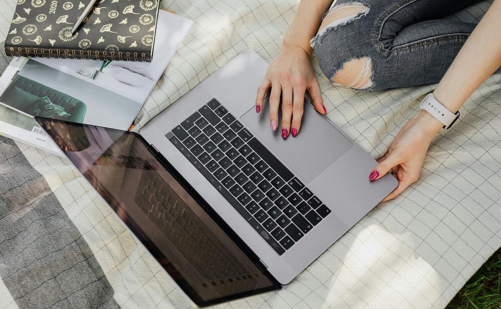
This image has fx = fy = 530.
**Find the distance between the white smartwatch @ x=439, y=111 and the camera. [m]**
About 0.795 metres

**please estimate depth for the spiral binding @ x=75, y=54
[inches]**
About 35.0 inches

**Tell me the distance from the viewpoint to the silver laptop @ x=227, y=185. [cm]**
About 80.9 centimetres

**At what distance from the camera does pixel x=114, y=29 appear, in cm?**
About 90.1 centimetres

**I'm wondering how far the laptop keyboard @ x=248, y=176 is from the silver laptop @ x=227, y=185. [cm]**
About 3.4 centimetres

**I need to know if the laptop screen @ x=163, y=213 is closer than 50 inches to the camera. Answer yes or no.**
Yes

